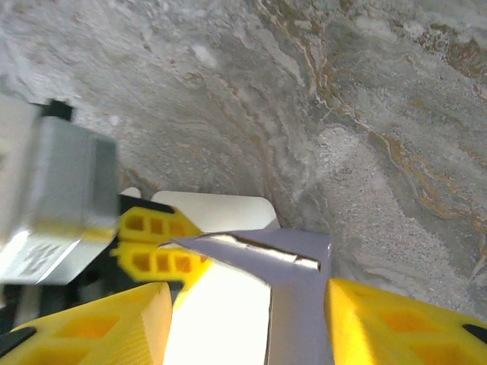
the thin cardboard paper box @ (290, 258) lateral side relative to the gripper: Right.
the thin cardboard paper box @ (290, 258) forward distance from tips along the approach axis: 31 mm.
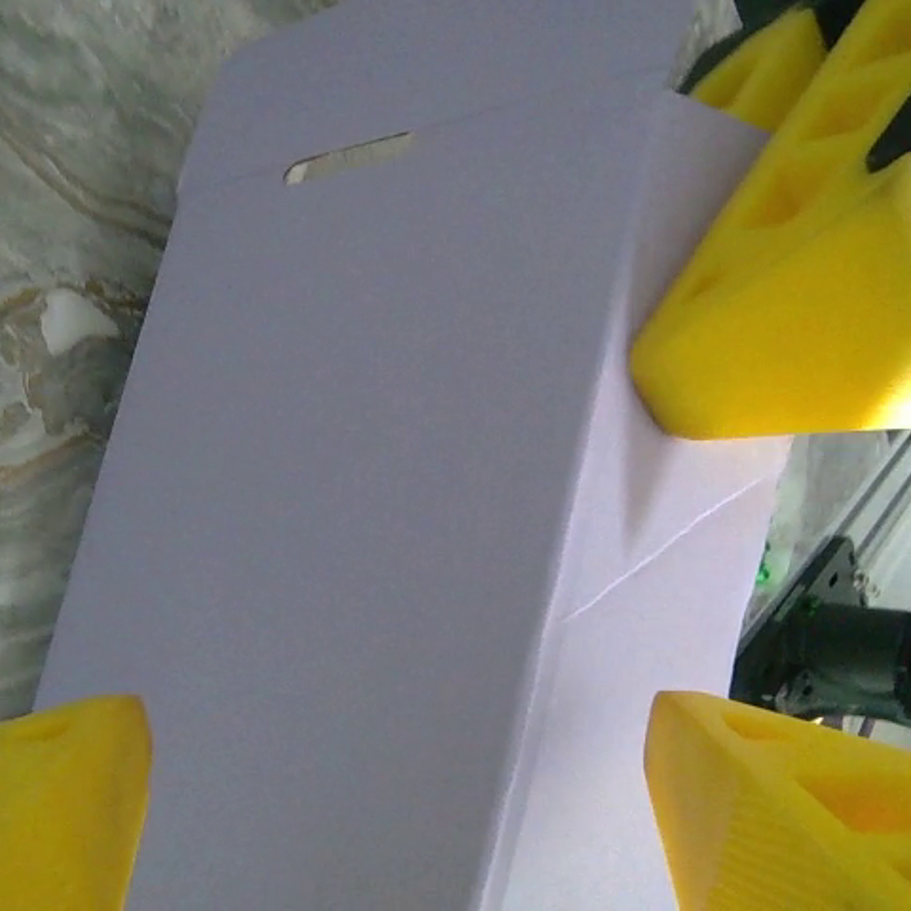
the white cardboard @ (399, 570) forward distance from tips along the approach axis: 28 mm.
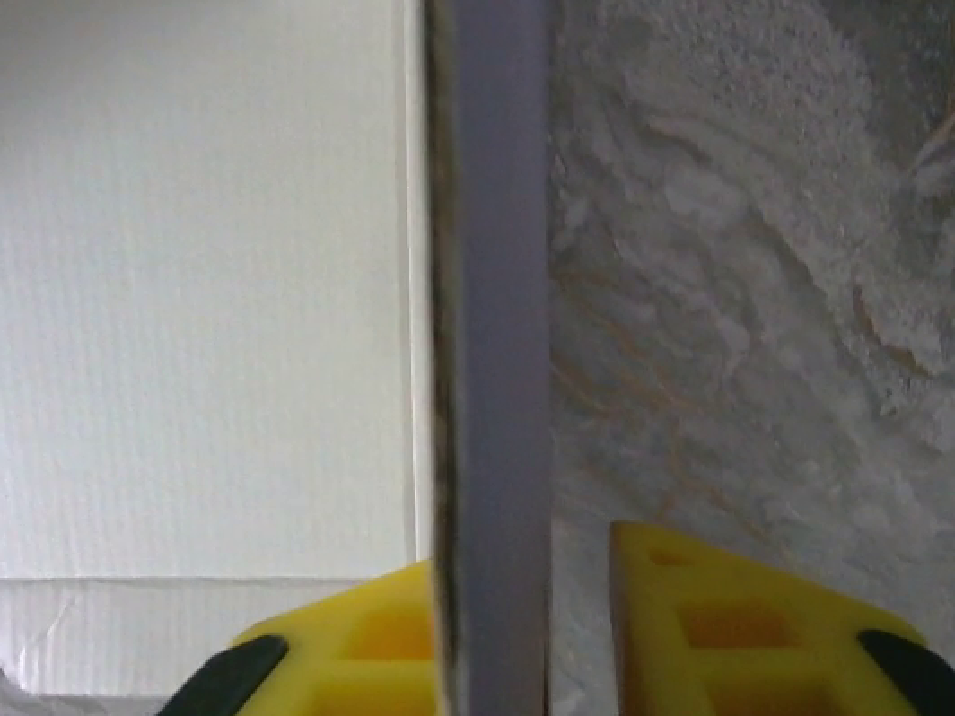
the thin cardboard paper box @ (210, 302) forward distance from tips along the approach axis: 116 mm.
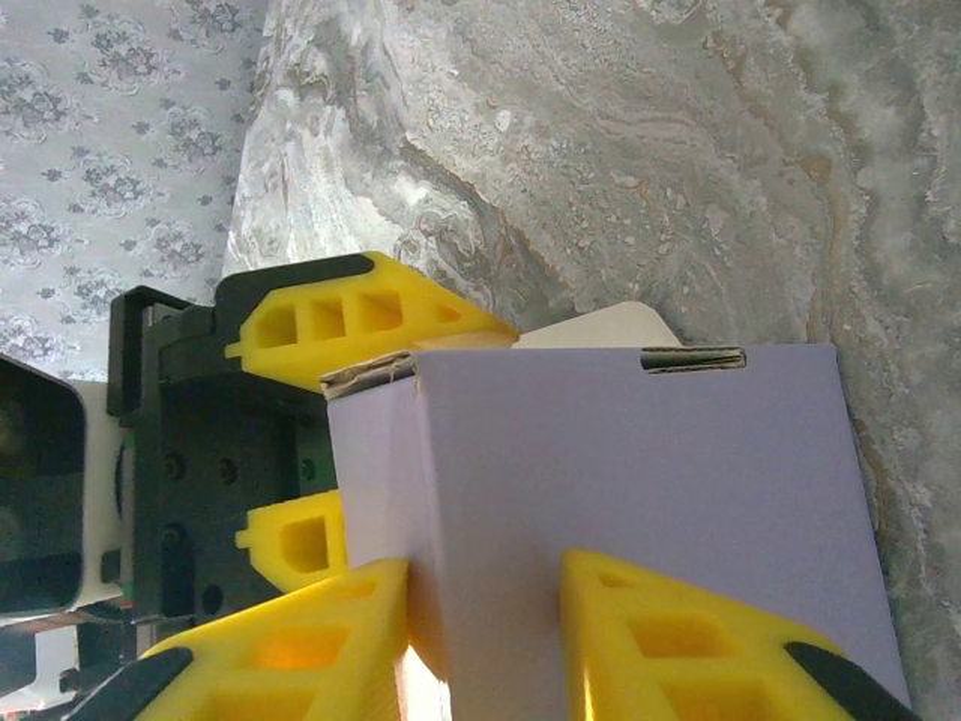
the thin cardboard paper box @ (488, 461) forward distance from tips along the approach axis: 6 mm.
